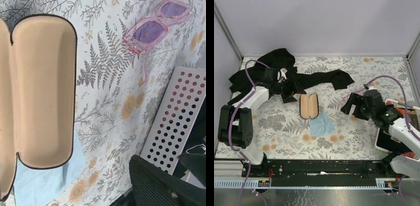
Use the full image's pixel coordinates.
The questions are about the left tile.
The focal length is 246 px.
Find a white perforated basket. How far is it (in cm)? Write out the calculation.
Pixel: (176, 116)
Edges: (159, 105), (195, 122)
Size in pixels = √((195 − 159)² + (122 − 105)²) = 40 px
Real size ≈ 8.1 cm
Distance = focal length × real size ÷ size in pixels = 246 × 8.1 ÷ 40 = 49.8 cm
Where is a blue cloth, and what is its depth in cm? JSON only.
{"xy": [44, 189], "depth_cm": 33.9}
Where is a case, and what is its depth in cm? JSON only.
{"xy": [36, 90], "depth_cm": 24.1}
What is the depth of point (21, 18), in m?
0.219
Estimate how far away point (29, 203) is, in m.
0.327
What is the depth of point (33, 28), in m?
0.207
